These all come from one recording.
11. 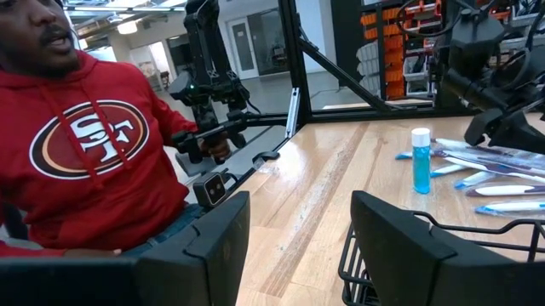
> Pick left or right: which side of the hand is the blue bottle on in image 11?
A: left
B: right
B
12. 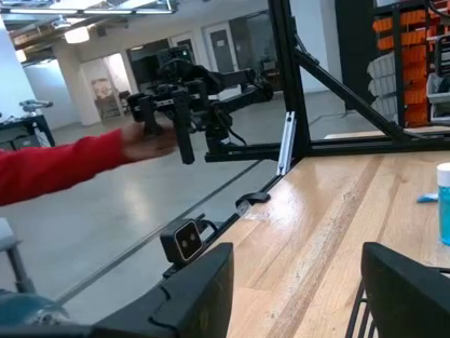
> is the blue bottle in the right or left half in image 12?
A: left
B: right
B
